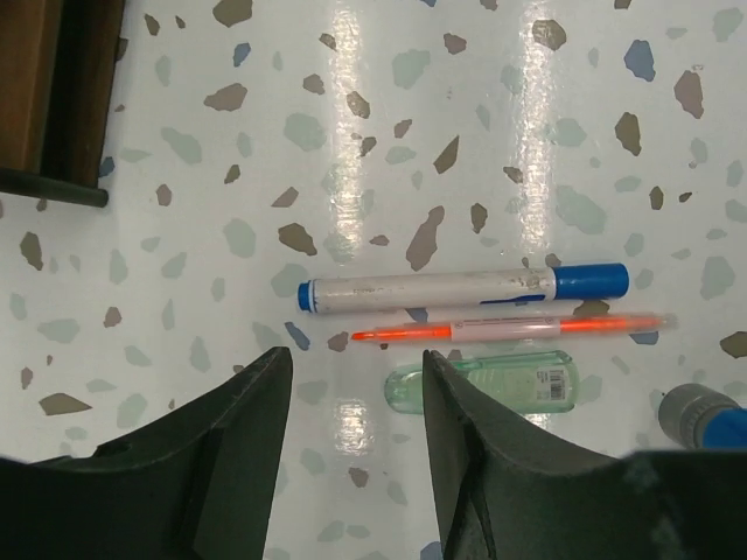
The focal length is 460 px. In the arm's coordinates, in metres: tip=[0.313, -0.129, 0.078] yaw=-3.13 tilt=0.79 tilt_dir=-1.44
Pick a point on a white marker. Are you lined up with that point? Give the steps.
White marker: at (467, 288)
Spot straight below the gripper: (377, 327)
Gap right in the image ~ 0.040 m
Gap up in the image ~ 0.020 m
Image right, in the arm's axes = (cos(yaw), sin(yaw)) = (cos(-3.13), sin(-3.13)) = (-1.000, -0.012)
Image up, in the arm's axes = (-sin(yaw), cos(yaw)) = (0.012, -1.000)
Move = gap right * image right + gap up * image up = 0.040 * (-1.000, -0.012) + 0.020 * (0.012, -1.000) = (-0.040, -0.020) m
New position = tip + move = (0.313, -0.129) + (-0.040, -0.020) = (0.273, -0.149) m
Length of the move = sqrt((-0.040)**2 + (-0.020)**2) = 0.045 m
Lined up (within 0.02 m)? 0.045 >= 0.02, so no
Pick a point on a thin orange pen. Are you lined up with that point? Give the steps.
Thin orange pen: at (514, 329)
Spot straight below the gripper: (377, 327)
Gap right in the image ~ 0.062 m
Gap up in the image ~ 0.000 m
Image right, in the arm's axes = (cos(yaw), sin(yaw)) = (cos(-3.13), sin(-3.13)) = (-1.000, -0.012)
Image up, in the arm's axes = (-sin(yaw), cos(yaw)) = (0.012, -1.000)
Move = gap right * image right + gap up * image up = 0.062 * (-1.000, -0.012) + 0.000 * (0.012, -1.000) = (-0.062, -0.001) m
New position = tip + move = (0.313, -0.129) + (-0.062, -0.001) = (0.251, -0.130) m
Length of the move = sqrt((-0.062)**2 + (-0.001)**2) = 0.062 m
Lined up (within 0.02 m)? 0.062 >= 0.02, so no
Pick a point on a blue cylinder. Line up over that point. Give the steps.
Blue cylinder: at (700, 418)
Spot straight below the gripper: (377, 327)
Gap right in the image ~ 0.136 m
Gap up in the image ~ -0.032 m
Image right, in the arm's axes = (cos(yaw), sin(yaw)) = (cos(-3.13), sin(-3.13)) = (-1.000, -0.012)
Image up, in the arm's axes = (-sin(yaw), cos(yaw)) = (0.012, -1.000)
Move = gap right * image right + gap up * image up = 0.136 * (-1.000, -0.012) + (-0.032) * (0.012, -1.000) = (-0.136, 0.030) m
New position = tip + move = (0.313, -0.129) + (-0.136, 0.030) = (0.177, -0.099) m
Length of the move = sqrt((-0.136)**2 + 0.030**2) = 0.139 m
Lined up before the move (within 0.02 m)? 0.139 >= 0.02, so no
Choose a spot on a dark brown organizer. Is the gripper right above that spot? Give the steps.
Dark brown organizer: at (47, 93)
Spot straight below the gripper: (377, 327)
Gap right in the image ~ -0.129 m
Gap up in the image ~ 0.098 m
Image right, in the arm's axes = (cos(yaw), sin(yaw)) = (cos(-3.13), sin(-3.13)) = (-1.000, -0.012)
Image up, in the arm's axes = (-sin(yaw), cos(yaw)) = (0.012, -1.000)
Move = gap right * image right + gap up * image up = -0.129 * (-1.000, -0.012) + 0.098 * (0.012, -1.000) = (0.130, -0.096) m
New position = tip + move = (0.313, -0.129) + (0.130, -0.096) = (0.443, -0.225) m
Length of the move = sqrt(0.130**2 + (-0.096)**2) = 0.162 m
Lined up (within 0.02 m)? 0.162 >= 0.02, so no
